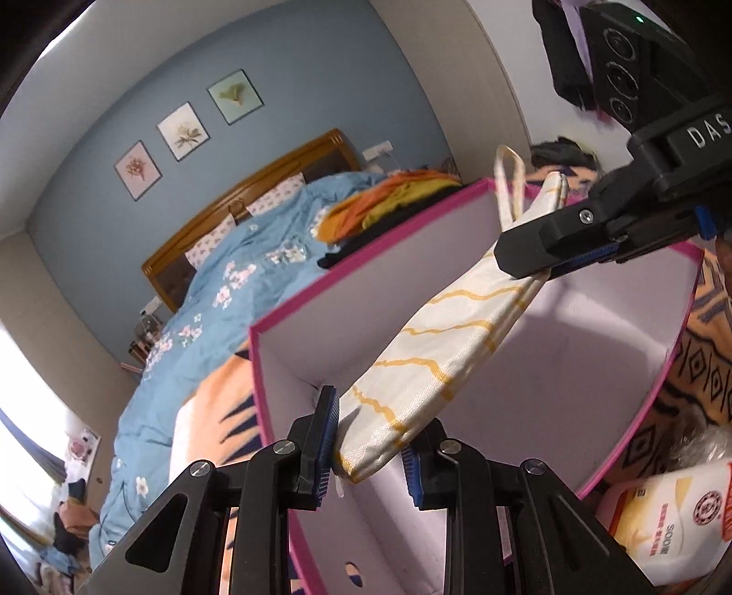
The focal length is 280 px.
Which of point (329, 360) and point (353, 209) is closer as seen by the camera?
point (329, 360)

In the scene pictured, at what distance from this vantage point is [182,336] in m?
1.137

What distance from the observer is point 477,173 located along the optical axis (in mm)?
1993

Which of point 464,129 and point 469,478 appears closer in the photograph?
point 469,478

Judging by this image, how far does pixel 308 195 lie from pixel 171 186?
1114 mm

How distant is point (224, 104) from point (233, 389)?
2084mm

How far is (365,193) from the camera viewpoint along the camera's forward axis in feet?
3.025

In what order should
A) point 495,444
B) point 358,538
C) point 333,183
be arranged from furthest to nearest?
point 333,183, point 495,444, point 358,538

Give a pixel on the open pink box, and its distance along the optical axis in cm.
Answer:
(293, 315), 23.7 cm

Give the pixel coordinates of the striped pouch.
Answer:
(439,348)

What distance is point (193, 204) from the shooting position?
5.381 feet

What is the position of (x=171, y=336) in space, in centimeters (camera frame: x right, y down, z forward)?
(-99.2, 7.2, 117.2)

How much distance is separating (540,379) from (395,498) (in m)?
0.146

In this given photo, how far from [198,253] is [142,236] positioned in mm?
609

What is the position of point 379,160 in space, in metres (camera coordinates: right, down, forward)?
(0.089, -1.268, 1.951)

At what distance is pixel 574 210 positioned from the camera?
6.5 centimetres

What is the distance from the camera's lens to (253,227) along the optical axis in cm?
143.2

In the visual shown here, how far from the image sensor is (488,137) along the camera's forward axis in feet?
5.235

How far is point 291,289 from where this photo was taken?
2.403 feet
